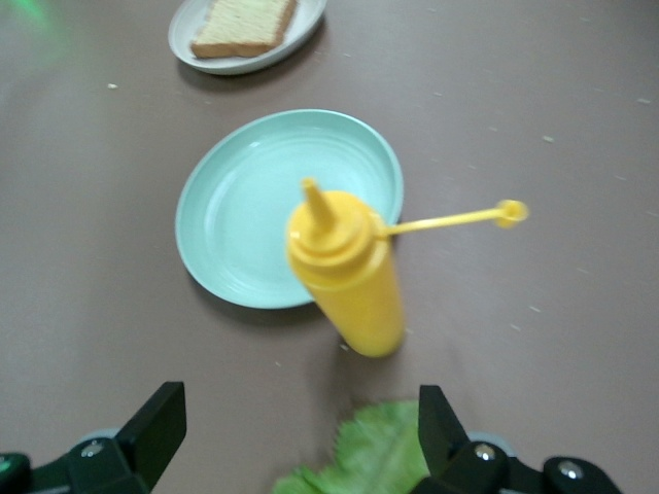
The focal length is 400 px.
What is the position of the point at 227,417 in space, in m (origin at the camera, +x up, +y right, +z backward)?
(-0.124, -0.077, -0.291)

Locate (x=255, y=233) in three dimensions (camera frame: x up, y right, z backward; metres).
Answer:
(0.014, -0.067, -0.353)

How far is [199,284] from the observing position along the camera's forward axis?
35.0 cm

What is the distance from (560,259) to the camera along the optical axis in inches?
11.50

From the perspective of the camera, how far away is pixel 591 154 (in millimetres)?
326

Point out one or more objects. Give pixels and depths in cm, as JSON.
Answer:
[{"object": "green lettuce leaf", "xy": [379, 452], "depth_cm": 25.2}, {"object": "mint-green plate", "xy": [262, 196], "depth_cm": 37.0}, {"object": "yellow squeeze bottle", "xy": [345, 272], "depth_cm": 16.7}]

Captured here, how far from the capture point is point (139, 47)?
540 mm

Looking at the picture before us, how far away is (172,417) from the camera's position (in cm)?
13.8

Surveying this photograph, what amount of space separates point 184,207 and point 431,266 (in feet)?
0.730

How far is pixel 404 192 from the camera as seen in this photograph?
347 mm

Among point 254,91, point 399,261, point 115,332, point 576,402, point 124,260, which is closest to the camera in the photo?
point 576,402

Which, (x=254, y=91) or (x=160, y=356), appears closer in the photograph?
(x=160, y=356)

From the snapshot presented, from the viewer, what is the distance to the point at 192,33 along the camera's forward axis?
497 millimetres

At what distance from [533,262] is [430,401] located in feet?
0.675

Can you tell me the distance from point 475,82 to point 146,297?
0.370 meters

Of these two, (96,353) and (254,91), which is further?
(254,91)

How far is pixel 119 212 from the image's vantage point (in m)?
0.409
